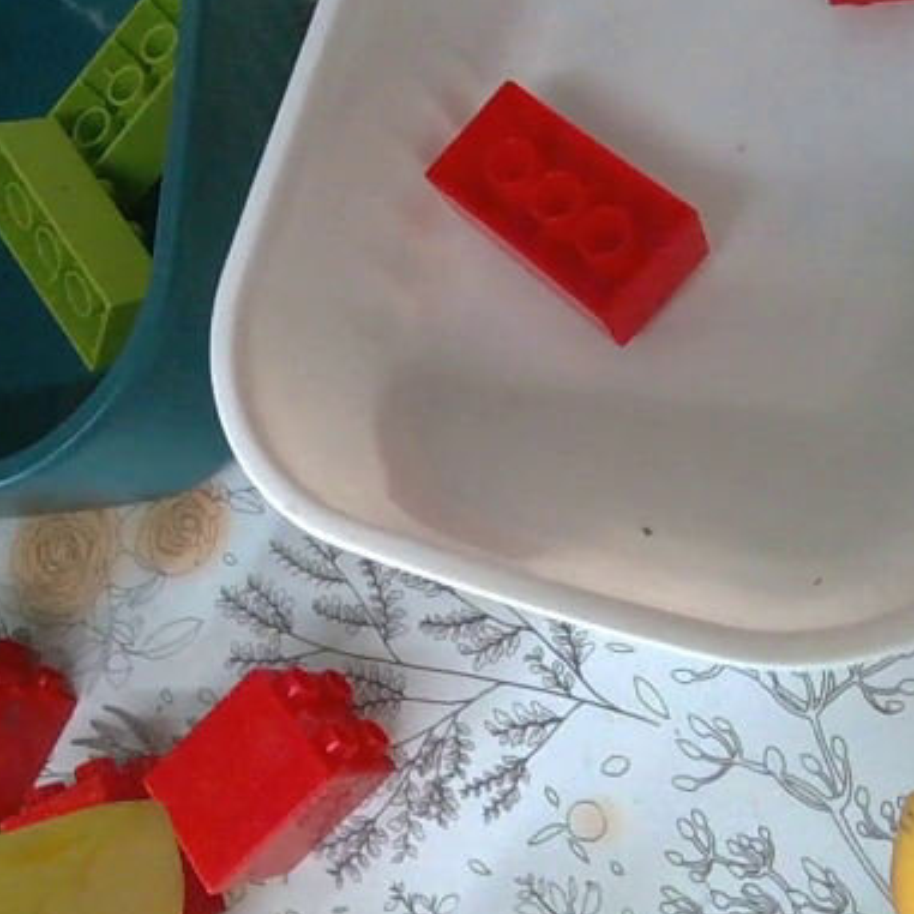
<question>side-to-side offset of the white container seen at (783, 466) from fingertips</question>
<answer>About 58 mm to the right, I think.</answer>
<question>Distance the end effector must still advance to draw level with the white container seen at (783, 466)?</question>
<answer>123 mm from the fingertips.</answer>
